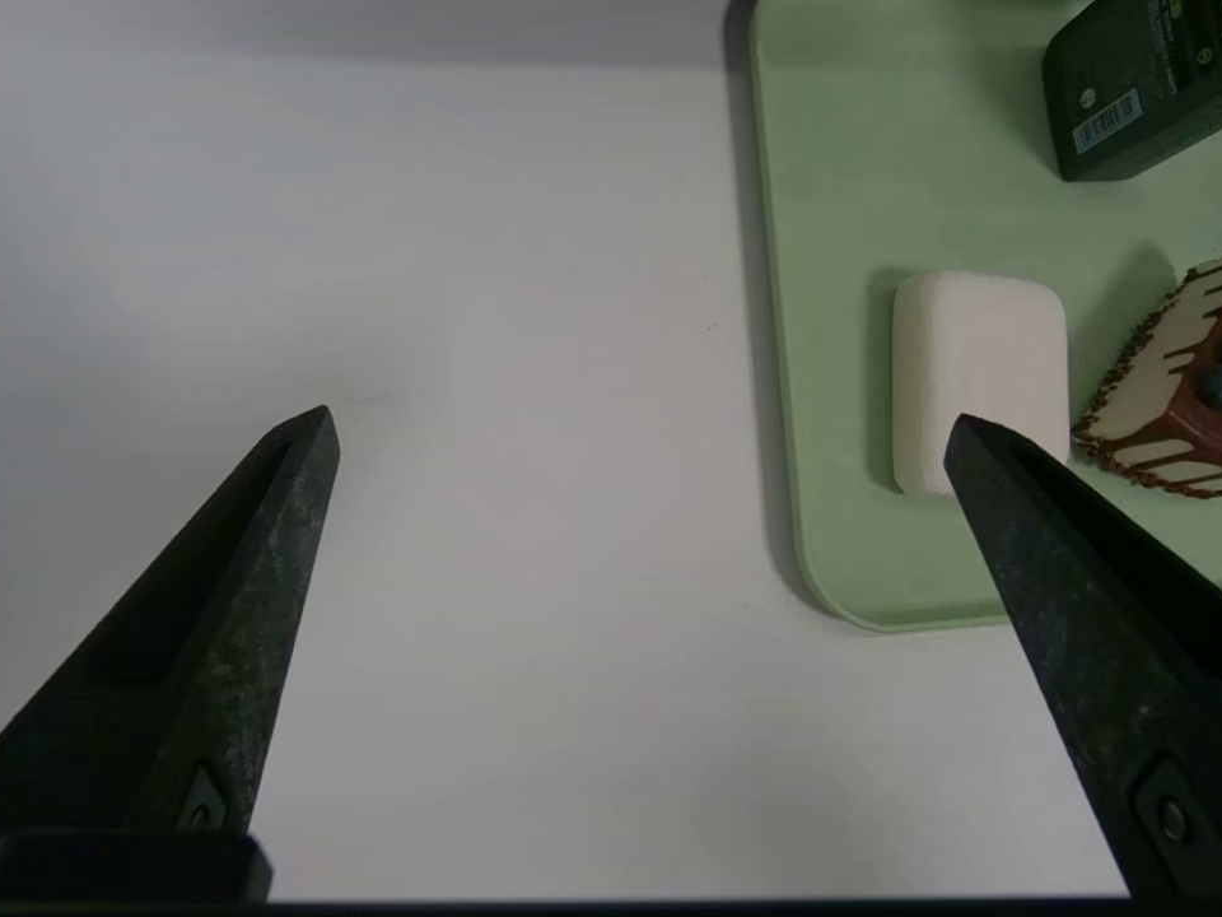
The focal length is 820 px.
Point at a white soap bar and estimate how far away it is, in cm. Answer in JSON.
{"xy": [976, 320], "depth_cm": 29.9}
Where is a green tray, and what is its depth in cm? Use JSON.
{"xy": [914, 186], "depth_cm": 33.4}
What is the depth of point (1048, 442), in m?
0.30
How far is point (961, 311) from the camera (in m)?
0.30
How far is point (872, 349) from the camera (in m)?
0.32
